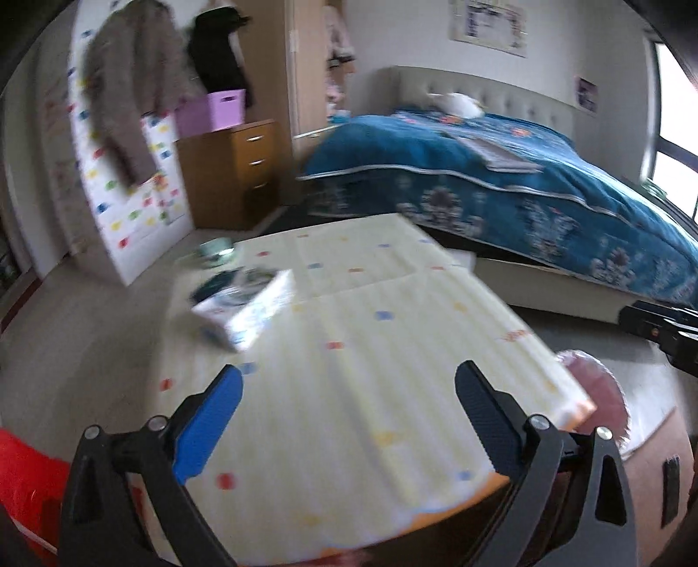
Depth estimate for the spot at 412,117, please. Report lengths in millimeters. Return JSON. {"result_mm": 1588}
What is the depth value of the small white carton near 244,305 (millimeters)? Return JSON. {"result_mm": 260}
How far is the striped play mat near 349,349 from where the picture was taken (millimeters)? Return JSON. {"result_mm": 267}
Compute the depth of the spot at 220,499 in camera coordinates. Report lengths in millimeters. Return JSON. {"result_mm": 145}
Estimate depth: the spot at 536,354. Report lengths in millimeters. Return JSON. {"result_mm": 248}
Let me know the depth of the spot at 297,109. Report lengths in millimeters. Return JSON. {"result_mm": 1293}
From this vantage point, how far off is the spot at 472,332 (millimeters)? Return JSON. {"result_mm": 279}
How much distance separates the camera from the spot at 453,102 (millimeters)? Return JSON. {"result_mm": 1511}
